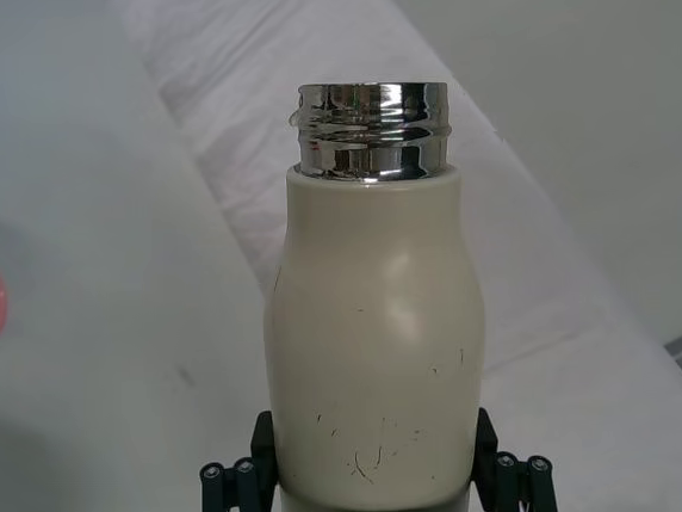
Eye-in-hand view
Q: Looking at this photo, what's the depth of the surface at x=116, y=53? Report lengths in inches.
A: The camera is 24.8 inches from the surface at x=116, y=53.
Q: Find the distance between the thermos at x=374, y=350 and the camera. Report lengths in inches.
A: Approximately 4.8 inches.
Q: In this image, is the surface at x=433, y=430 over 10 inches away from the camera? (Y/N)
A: N
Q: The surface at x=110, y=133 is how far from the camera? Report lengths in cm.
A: The camera is 50.6 centimetres from the surface at x=110, y=133.
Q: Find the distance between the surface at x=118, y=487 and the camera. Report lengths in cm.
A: It's about 28.0 centimetres away.
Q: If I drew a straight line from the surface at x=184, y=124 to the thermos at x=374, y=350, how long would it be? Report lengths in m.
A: 0.666 metres or so.
